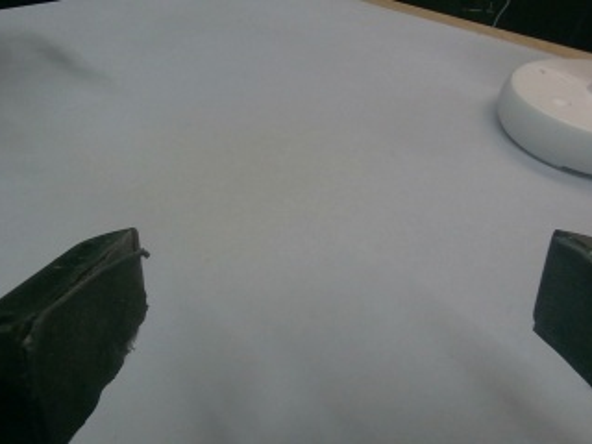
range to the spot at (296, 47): 382 mm
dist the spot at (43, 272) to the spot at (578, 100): 290 mm
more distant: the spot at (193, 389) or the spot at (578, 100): the spot at (578, 100)
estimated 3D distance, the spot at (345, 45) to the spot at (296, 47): 47 mm
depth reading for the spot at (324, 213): 211 mm
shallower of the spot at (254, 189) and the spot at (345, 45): the spot at (254, 189)
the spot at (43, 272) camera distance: 69 mm
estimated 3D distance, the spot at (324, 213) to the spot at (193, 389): 107 mm
